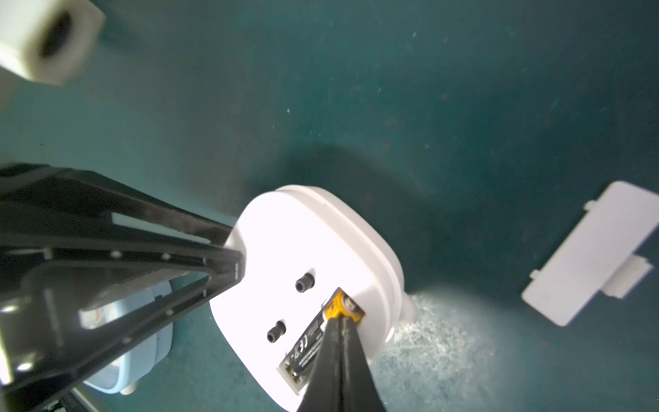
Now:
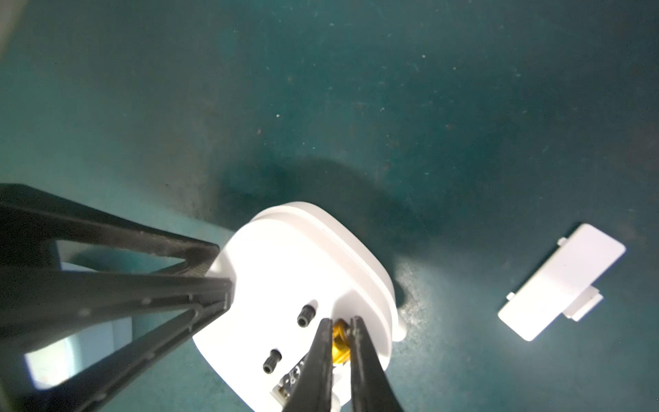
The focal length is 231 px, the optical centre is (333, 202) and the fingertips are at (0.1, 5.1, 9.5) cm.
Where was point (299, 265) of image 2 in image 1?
[299, 233]
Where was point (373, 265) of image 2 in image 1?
[374, 239]
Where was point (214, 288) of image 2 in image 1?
[226, 256]
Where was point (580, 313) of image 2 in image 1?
[624, 288]
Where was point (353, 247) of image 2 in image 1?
[353, 221]
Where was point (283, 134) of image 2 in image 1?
[293, 127]
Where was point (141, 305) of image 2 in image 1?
[162, 259]
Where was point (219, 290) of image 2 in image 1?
[230, 259]
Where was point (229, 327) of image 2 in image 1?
[241, 299]
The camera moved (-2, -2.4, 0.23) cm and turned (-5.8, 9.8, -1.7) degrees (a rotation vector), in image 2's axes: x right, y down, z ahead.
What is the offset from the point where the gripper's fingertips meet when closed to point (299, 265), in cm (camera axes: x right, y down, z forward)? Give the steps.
Match in image 1: (299, 233)
Lens distortion: small
With the camera's turn undone = (299, 233) rotated by (5.8, -9.8, 1.7) degrees = (257, 209)
Disparity in y = 209 - 265 = -56 px
Pixels from centre = 209 - 202 = 7 px
Depth = (focal length * move down - pixels from centre * move ahead) / disparity = (231 * (-2.4) - 7 * 0.23) / (-56) = (-554.4 - 1.61) / (-56) = -556.01 / (-56) = 9.9 cm
Right of the camera ≈ -1.4 cm
Down from the camera ≈ 2.5 cm
Offset = (right, down, depth) - fingertips = (-1.4, 2.5, 9.9) - (0.1, 5.1, 9.5) = (-1.5, -2.6, 0.4) cm
Between the fingers? no
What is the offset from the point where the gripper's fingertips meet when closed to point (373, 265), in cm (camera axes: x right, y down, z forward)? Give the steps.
Match in image 1: (374, 239)
Lens distortion: small
With the camera's turn undone = (374, 239) rotated by (5.8, -9.8, 1.7) degrees = (333, 215)
Disparity in y = 215 - 265 = -50 px
Pixels from centre = 215 - 202 = 13 px
Depth = (focal length * move down - pixels from centre * move ahead) / disparity = (231 * (-2.4) - 13 * 0.23) / (-50) = (-554.4 - 2.99) / (-50) = -557.39 / (-50) = 11.1 cm
Right of the camera ≈ 1.9 cm
Down from the camera ≈ 2.8 cm
Offset = (right, down, depth) - fingertips = (1.9, 2.8, 11.1) - (0.1, 5.1, 9.5) = (1.8, -2.3, 1.6) cm
Between the fingers? no
